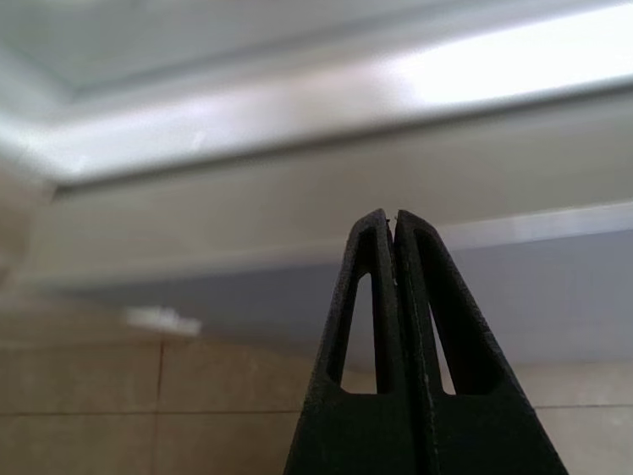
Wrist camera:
the depth at the point at (x=404, y=174) (mm)? Reply in plain English. 286 millimeters or so.
What is the direct line distance between the point at (x=217, y=67) and the point at (x=594, y=383) (mm)? Reply in plain English. 876 millimeters
So how far away from us is the point at (x=630, y=405) in this picture (mm)? Reply in plain English. Somewhere near 872 millimeters.
Report the depth value at the point at (x=618, y=406). In mm, please. Reply in plain English. About 878 millimeters.
Calculate the distance from the point at (x=186, y=89) to the point at (x=630, y=405). In mm, please. Reply in plain English. That's roughly 898 millimeters.
Find out if the point at (x=309, y=183) is farther than 100 millimeters from the camera Yes
In this image, which is closer: the point at (x=217, y=67) or the point at (x=594, y=383)? Reply in plain English. That would be the point at (x=217, y=67).
